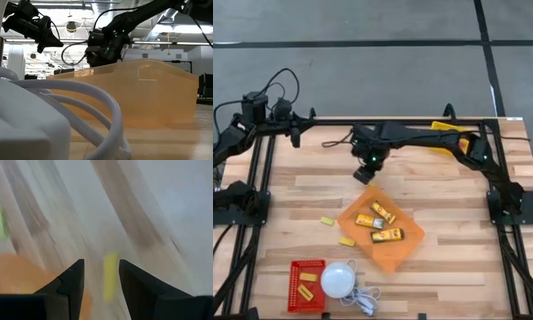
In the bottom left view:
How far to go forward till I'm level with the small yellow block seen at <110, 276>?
0.049 m.
